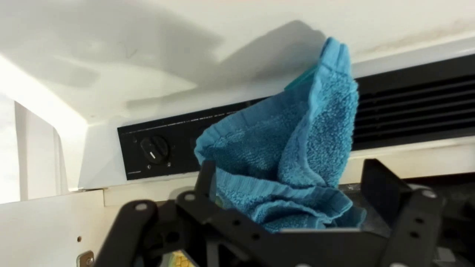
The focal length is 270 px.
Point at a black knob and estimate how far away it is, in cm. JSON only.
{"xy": [154, 145], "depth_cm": 23.7}
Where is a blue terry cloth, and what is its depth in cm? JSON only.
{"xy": [277, 145], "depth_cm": 20.1}
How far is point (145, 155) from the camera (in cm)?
24.8
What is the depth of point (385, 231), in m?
0.341
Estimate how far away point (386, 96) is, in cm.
18.3
